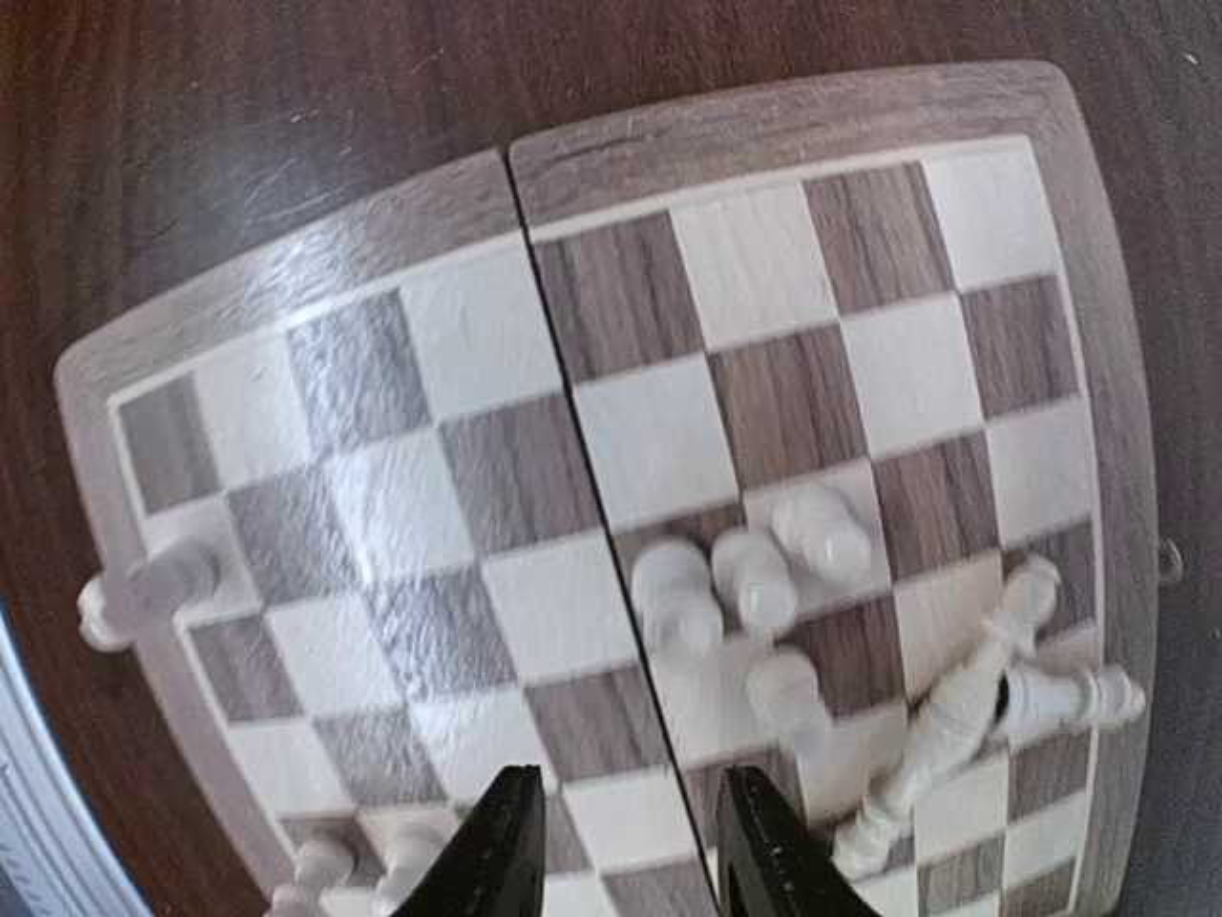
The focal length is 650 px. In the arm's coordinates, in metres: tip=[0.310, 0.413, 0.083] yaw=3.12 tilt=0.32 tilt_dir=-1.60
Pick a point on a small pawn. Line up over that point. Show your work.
Small pawn: pixel (676, 606)
Where the gripper would land: (629, 678)
Error right in the image ≈ 0.010 m
Error up in the image ≈ 0.018 m
Image right, in the arm's axes = (cos(yaw), sin(yaw)) = (cos(3.12), sin(3.12)) = (-1.000, 0.022)
Image up, in the arm's axes = (-sin(yaw), cos(yaw)) = (-0.022, -1.000)
Move = error right · image right + error up · image up = 0.010 · (-1.000, 0.022) + 0.018 · (-0.022, -1.000) = (-0.010, -0.018) m
Goal = tip + move = (0.310, 0.413) + (-0.010, -0.018) = (0.300, 0.395) m
Distance to move = √((-0.010)² + (-0.018)²) = 0.021 m
Lined up to begin with (within 0.02 m)? 0.021 ≥ 0.02, so no
